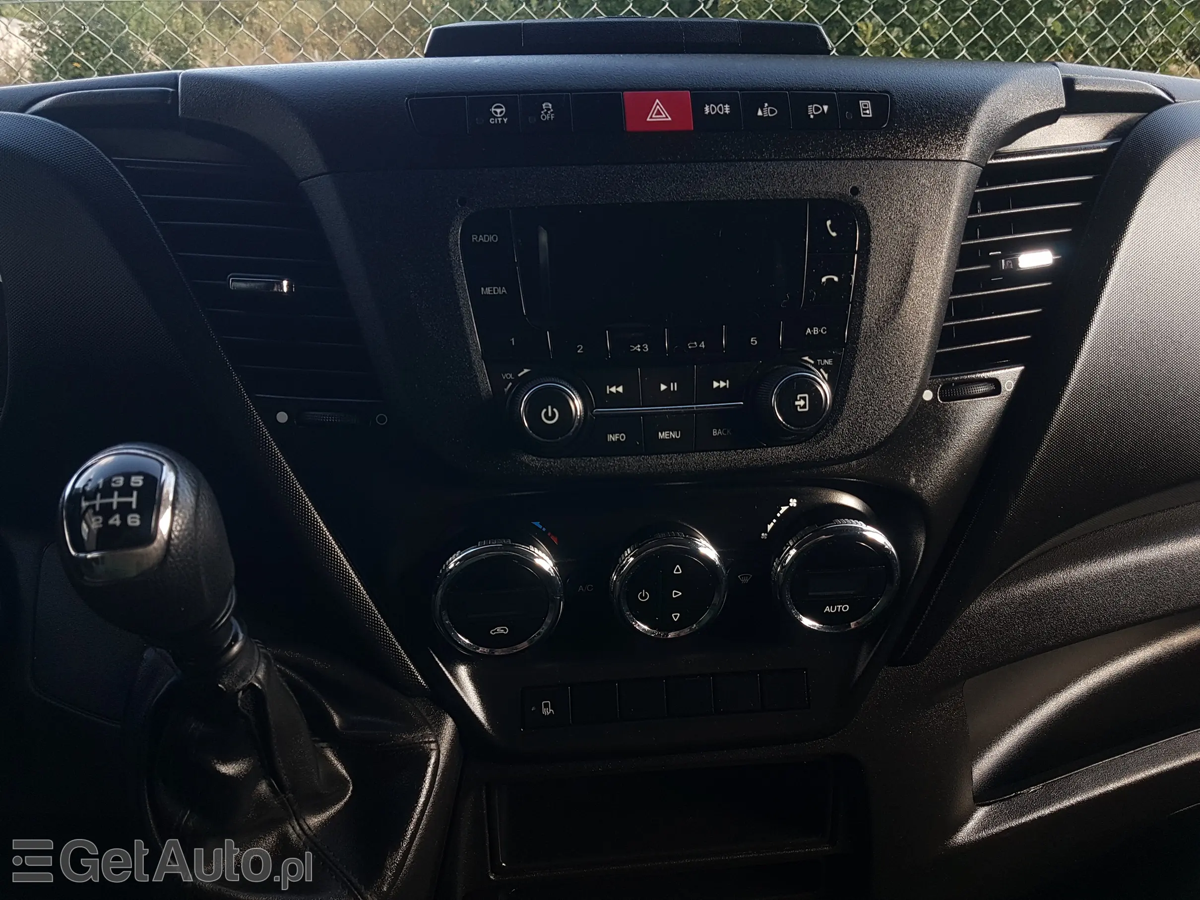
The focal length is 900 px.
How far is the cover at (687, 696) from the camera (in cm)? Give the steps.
Endpoints: (666, 696), (713, 696)
Actual size ≈ 2.6 cm
Size in pixels = 713 - 666 = 47 px
Depth = focal length × actual size / size in pixels = 900 × 2.6 / 47 = 49.8 cm
